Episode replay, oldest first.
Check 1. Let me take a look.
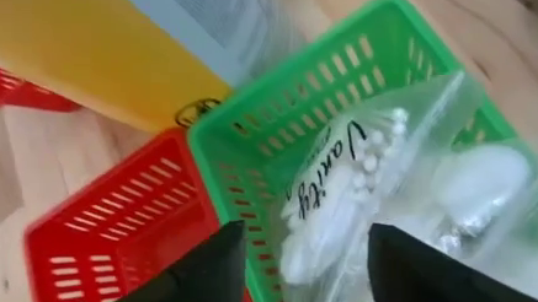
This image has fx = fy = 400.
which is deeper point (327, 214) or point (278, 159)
Point (278, 159).
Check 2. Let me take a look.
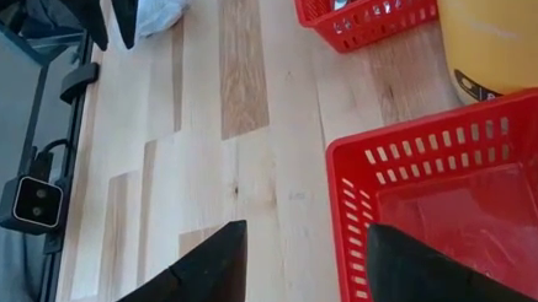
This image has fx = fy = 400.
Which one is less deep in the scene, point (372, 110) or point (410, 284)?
Point (410, 284).
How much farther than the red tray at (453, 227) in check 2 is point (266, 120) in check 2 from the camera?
9.7 cm.
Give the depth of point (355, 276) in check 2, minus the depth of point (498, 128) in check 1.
6.6 cm.
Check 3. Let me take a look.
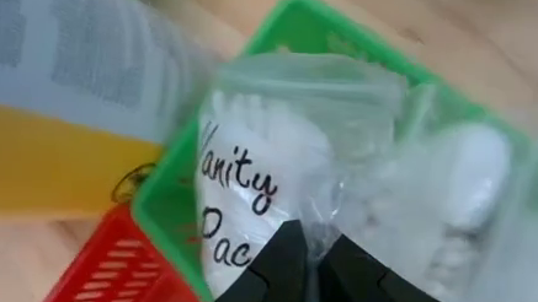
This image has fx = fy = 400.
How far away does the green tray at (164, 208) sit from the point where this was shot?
17.1 cm.
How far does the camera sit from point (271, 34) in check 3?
15.7 cm.
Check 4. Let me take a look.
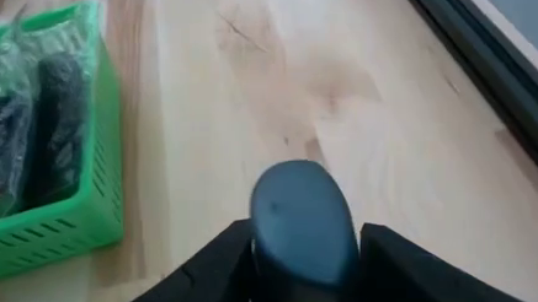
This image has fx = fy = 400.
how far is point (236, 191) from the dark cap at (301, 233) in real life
13.3 cm.
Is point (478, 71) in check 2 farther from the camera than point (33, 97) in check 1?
Nope.
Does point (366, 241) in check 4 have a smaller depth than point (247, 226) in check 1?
Yep.
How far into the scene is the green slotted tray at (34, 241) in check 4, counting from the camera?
17.5 cm.
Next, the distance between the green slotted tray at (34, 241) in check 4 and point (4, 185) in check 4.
3.4 cm.
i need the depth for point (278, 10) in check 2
37.5 cm.
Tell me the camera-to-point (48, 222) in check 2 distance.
37.7 cm.
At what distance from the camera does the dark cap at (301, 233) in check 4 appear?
8.2 cm.
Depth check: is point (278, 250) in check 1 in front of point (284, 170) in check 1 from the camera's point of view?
Yep.
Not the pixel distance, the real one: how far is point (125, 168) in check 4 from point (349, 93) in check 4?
14.1 cm.
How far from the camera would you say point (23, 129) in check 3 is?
11.4 cm.
